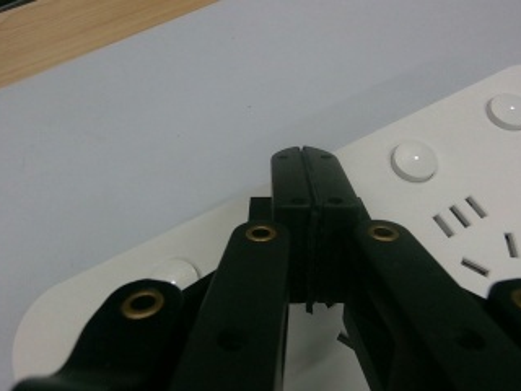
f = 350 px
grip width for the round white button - 1.5 cm
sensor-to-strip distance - 11.2 cm
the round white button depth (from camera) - 11.6 cm
